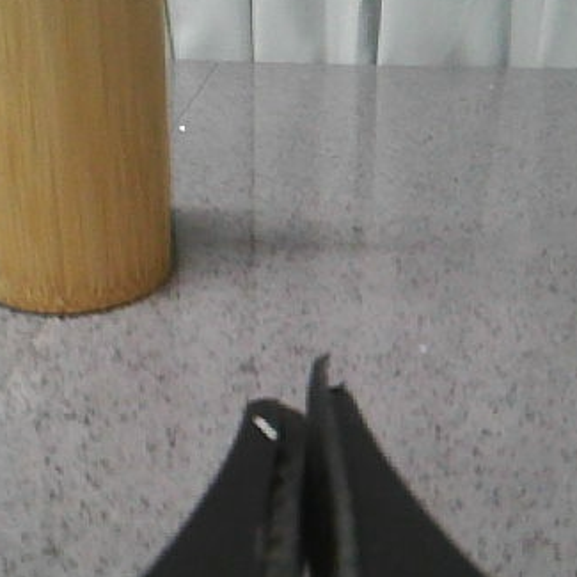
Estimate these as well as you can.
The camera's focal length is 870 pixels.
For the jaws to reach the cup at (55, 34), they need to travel 0.086 m to the left, 0.024 m up and 0.214 m forward.
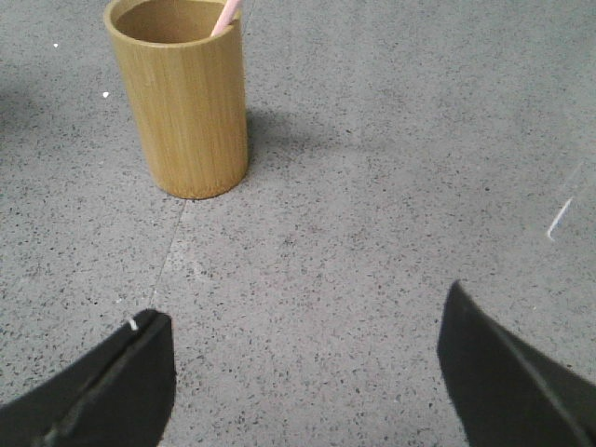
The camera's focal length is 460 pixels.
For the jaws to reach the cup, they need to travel 0.071 m to the left, 0.051 m up and 0.188 m forward.
